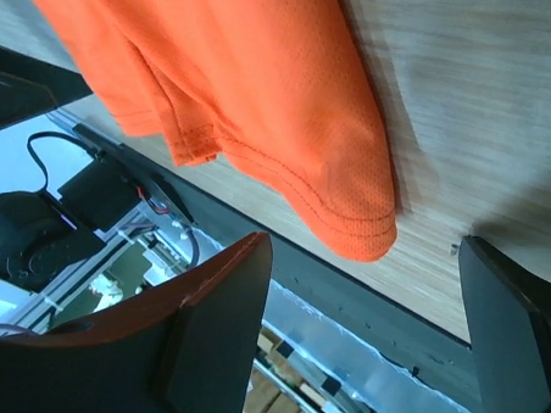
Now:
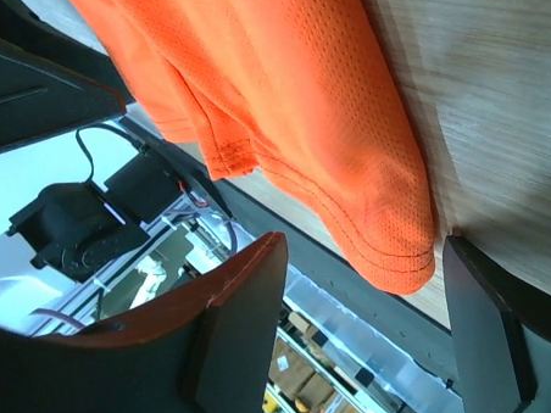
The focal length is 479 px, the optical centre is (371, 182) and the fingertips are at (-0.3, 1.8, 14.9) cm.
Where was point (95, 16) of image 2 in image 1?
[51, 3]
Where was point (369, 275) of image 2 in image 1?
[333, 244]
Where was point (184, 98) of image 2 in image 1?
[146, 82]
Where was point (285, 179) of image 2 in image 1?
[249, 162]
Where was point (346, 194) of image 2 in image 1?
[310, 165]
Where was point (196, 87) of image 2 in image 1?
[159, 68]
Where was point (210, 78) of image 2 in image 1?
[172, 59]
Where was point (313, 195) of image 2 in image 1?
[277, 174]
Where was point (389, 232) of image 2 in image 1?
[351, 195]
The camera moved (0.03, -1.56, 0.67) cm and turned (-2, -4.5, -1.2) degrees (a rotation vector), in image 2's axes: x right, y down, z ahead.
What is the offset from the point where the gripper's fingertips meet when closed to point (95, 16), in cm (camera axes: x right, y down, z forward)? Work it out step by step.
Same point in image 1: (51, 3)
Lens distortion: small
Without the rotation = (51, 3) rotated by (2, 4.5, 1.2) degrees = (103, -13)
Disparity in y = -13 - 16 = -29 px
Pixels from centre = -13 - 182 = -195 px
Depth = (focal length * move down - pixels from centre * move ahead) / disparity = (479 * (-1.56) - (-195) * 0.67) / (-29) = (-747.24 - (-130.65)) / (-29) = -616.59 / (-29) = 21.3 cm
Right of the camera ~ -12.5 cm
Down from the camera ~ -7.4 cm
Offset = (right, down, depth) - fingertips = (-12.5, -7.4, 21.3) - (-0.3, 1.8, 14.9) = (-12.2, -9.2, 6.4) cm
Is that point where the fingertips would close? no
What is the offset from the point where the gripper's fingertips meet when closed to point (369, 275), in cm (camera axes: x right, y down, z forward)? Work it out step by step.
Same point in image 1: (333, 244)
Lens distortion: small
Without the rotation = (333, 244) rotated by (2, 4.5, 1.2) degrees = (370, 226)
Disparity in y = 226 - 275 = -49 px
Pixels from centre = 226 - 182 = 44 px
Depth = (focal length * move down - pixels from centre * move ahead) / disparity = (479 * (-1.56) - 44 * 0.67) / (-49) = (-747.24 - 29.48) / (-49) = -776.72 / (-49) = 15.9 cm
Right of the camera = (x - centre x) * depth / focal length = (369 - 371) * 15.9 / 479 = -0.1 cm
Down from the camera = (y - centre y) * depth / focal length = (275 - 182) * 15.9 / 479 = 3.1 cm
Offset = (right, down, depth) - fingertips = (-0.1, 3.1, 15.9) - (-0.3, 1.8, 14.9) = (0.2, 1.3, 1.0) cm
Is that point where the fingertips would close? maybe
